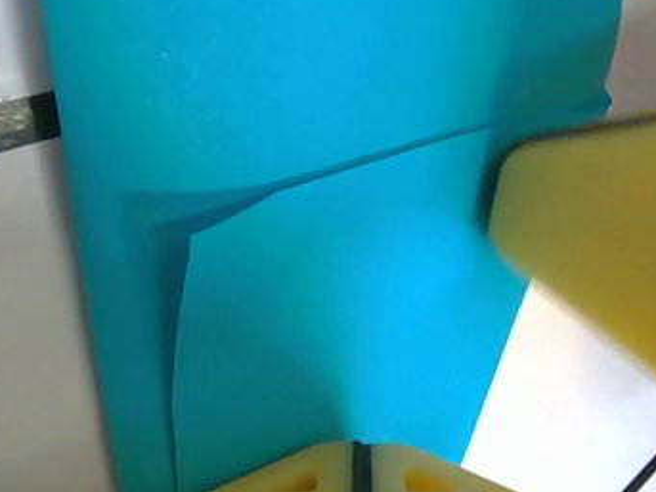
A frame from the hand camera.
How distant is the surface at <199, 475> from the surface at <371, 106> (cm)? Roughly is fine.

5 cm

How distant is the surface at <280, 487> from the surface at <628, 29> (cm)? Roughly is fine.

10 cm

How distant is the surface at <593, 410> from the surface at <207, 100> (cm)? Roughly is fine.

10 cm

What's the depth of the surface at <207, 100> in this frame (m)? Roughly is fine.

0.08 m

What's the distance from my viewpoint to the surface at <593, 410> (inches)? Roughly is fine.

5 in

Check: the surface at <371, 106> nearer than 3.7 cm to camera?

no

